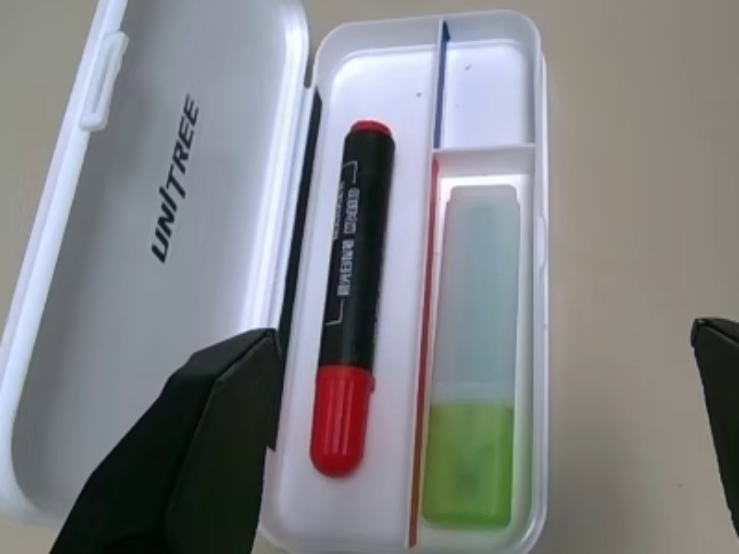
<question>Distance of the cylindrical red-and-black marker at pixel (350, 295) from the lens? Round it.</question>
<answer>I'd say 24 centimetres.</answer>
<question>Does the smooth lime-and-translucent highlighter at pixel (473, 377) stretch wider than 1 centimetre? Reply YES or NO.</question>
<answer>YES</answer>
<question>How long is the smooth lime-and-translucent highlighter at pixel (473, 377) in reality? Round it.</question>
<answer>Around 12 centimetres long.</answer>
